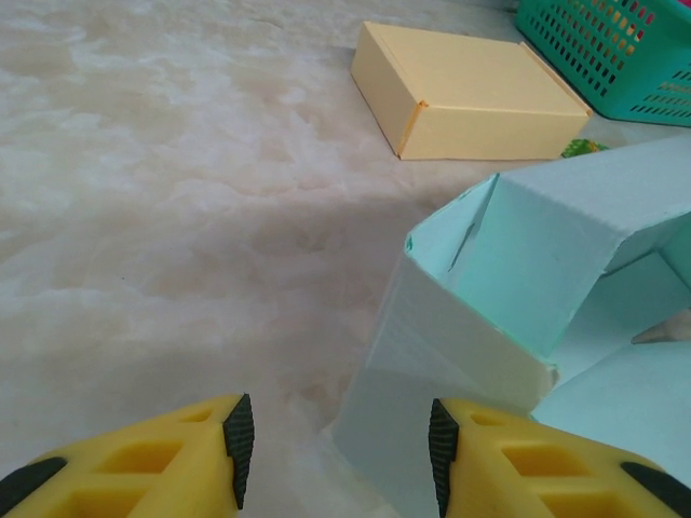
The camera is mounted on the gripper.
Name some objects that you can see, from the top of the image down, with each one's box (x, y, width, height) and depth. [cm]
1. green plastic basket: [516, 0, 175, 126], 37.3 cm
2. yellow cardboard box: [352, 22, 240, 138], 26.4 cm
3. light blue cardboard box: [334, 135, 357, 383], 11.7 cm

